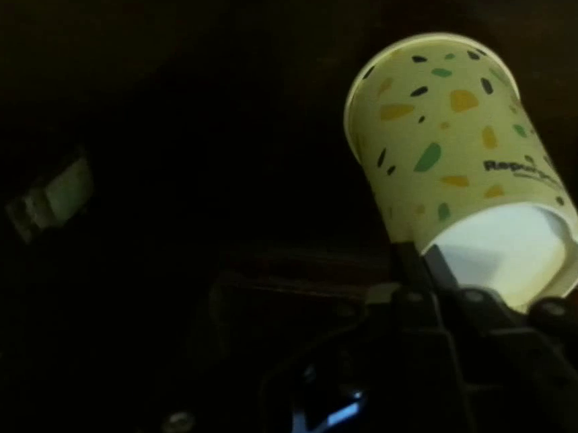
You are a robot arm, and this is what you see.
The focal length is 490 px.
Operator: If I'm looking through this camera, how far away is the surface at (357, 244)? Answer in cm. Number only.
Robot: 34.3
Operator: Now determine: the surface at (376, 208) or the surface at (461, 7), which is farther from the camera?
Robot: surface at (376, 208)
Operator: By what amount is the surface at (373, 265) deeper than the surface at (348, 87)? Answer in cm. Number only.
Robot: 7.0
